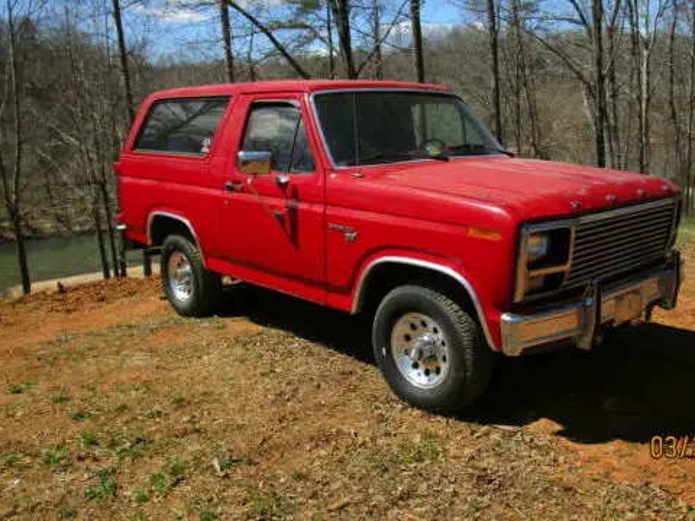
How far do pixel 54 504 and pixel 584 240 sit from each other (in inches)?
121

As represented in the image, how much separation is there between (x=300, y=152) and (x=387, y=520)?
265cm

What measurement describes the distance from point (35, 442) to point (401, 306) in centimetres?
229

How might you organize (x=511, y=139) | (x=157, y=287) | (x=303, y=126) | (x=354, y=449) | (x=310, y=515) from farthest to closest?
(x=511, y=139)
(x=157, y=287)
(x=303, y=126)
(x=354, y=449)
(x=310, y=515)

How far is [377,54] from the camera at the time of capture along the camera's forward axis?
13.7 m

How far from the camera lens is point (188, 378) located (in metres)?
4.74

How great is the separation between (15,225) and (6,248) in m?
24.2

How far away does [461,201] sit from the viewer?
11.5ft

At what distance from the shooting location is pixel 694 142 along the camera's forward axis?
34729 millimetres

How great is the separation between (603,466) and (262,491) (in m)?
1.76

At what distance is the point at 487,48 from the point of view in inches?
945

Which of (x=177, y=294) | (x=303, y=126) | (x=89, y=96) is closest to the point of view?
(x=303, y=126)

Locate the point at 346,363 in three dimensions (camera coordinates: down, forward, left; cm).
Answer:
(78, 486, 0)

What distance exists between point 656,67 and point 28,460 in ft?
99.0

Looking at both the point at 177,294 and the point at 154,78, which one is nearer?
the point at 177,294

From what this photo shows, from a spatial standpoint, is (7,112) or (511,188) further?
(7,112)

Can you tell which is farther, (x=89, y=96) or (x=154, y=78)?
(x=154, y=78)

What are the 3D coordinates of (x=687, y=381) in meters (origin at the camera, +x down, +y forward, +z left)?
(0.82, 4.21, -2.29)

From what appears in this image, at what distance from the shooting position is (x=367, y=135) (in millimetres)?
4625

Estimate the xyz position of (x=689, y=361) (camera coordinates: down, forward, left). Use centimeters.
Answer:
(73, 453, -249)

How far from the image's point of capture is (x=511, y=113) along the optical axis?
1129 inches

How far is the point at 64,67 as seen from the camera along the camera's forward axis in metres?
18.2

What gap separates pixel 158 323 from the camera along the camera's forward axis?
6222mm
